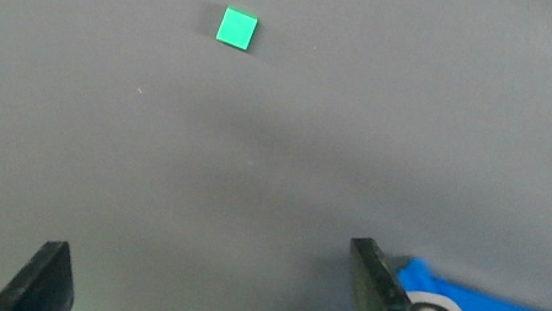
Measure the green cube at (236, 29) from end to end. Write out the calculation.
Real size ≈ 3.7 cm
Edges: (230, 45), (243, 13)
Size in pixels = sqrt((243 - 230)^2 + (45 - 13)^2) = 35 px
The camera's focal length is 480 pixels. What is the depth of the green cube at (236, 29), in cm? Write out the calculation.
Distance from the camera = focal length * real size / size in pixels = 480 * 3.7 / 35 = 50.7 cm
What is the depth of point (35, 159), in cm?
59.4
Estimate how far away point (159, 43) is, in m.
0.551
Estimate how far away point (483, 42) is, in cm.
53.8
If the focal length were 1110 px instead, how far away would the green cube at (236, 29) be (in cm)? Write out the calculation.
Distance from the camera = focal length * real size / size in pixels = 1110 * 3.7 / 35 = 117.3 cm
